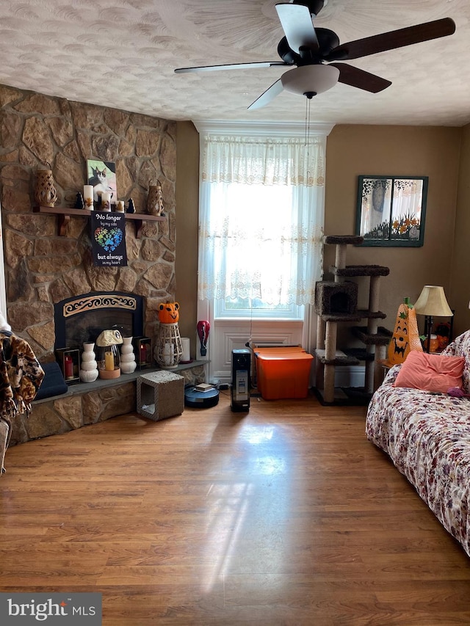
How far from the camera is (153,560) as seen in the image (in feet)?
6.64

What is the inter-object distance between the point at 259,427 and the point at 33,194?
256cm

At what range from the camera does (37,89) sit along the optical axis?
10.9 ft

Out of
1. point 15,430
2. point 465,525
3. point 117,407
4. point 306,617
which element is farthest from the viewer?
point 117,407

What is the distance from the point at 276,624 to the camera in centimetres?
169

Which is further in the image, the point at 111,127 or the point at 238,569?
the point at 111,127

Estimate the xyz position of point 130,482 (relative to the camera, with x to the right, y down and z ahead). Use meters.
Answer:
(-0.64, 1.04, 2.71)

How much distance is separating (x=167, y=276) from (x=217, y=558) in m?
2.82

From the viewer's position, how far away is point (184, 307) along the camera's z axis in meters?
4.50

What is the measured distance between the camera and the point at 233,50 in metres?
2.57

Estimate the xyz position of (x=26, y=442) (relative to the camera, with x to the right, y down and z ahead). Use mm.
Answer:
(-1531, 953, 3225)

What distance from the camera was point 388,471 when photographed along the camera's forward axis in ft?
9.47

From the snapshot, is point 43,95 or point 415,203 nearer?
point 43,95

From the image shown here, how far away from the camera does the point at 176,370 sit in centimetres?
418

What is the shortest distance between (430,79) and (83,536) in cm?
356

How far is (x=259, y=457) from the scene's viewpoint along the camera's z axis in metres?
3.05

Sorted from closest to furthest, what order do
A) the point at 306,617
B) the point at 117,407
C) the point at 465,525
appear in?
the point at 306,617 < the point at 465,525 < the point at 117,407

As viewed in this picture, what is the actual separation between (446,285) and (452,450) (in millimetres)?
2627

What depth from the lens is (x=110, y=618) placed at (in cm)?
171

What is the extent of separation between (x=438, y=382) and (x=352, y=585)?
5.42 feet

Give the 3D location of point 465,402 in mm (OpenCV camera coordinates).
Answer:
(1516, 588, 2889)

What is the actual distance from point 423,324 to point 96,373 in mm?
3202

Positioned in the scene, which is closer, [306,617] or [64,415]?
[306,617]
